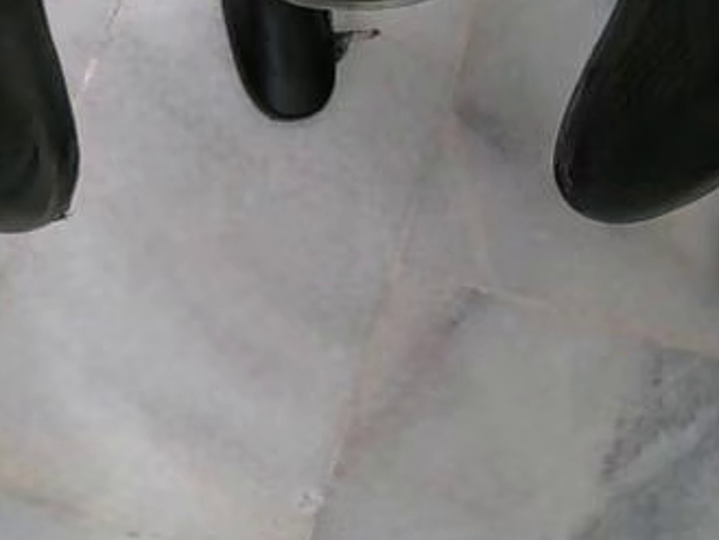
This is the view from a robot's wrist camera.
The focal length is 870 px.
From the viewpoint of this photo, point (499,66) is 0.637 meters away.
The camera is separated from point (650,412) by 0.681 meters.
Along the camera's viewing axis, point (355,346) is 0.638 meters out.
